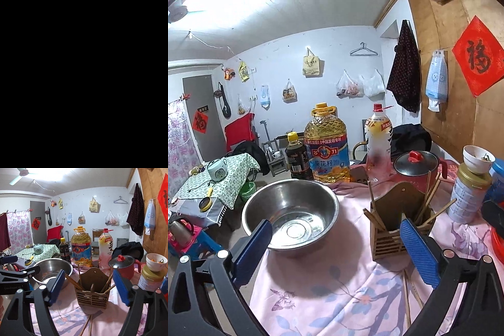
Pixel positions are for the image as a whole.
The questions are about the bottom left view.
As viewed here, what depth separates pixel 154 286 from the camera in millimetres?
261

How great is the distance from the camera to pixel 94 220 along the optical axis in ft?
8.126

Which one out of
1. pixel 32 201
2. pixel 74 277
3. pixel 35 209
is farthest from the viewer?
pixel 35 209

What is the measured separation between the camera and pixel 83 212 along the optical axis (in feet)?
8.159

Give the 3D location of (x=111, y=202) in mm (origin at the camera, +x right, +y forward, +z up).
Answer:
(786, 2082, 1468)

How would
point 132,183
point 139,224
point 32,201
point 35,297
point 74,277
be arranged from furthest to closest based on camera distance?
1. point 32,201
2. point 132,183
3. point 139,224
4. point 74,277
5. point 35,297

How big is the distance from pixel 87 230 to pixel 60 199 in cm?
152.2

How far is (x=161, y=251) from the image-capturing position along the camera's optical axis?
0.528 metres

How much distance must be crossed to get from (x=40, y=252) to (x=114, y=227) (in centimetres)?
211.4

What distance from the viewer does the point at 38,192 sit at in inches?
72.43

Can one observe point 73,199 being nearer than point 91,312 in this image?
No

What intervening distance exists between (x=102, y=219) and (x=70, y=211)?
44.14 inches

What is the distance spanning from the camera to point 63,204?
2.589 meters

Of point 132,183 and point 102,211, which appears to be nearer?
point 132,183

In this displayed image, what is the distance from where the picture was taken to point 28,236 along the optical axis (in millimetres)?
2217

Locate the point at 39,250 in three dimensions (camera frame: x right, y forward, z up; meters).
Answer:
(-0.973, 1.639, 0.020)

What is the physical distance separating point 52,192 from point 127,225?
261.5 centimetres

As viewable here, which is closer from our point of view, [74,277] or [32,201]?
[74,277]

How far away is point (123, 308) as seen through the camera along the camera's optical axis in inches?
12.29

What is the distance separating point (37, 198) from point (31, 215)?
696 millimetres

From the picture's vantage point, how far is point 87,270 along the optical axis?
348mm

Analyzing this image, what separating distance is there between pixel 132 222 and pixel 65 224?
7.629ft

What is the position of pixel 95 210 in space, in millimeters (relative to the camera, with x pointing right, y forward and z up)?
(328, 2276, 1214)
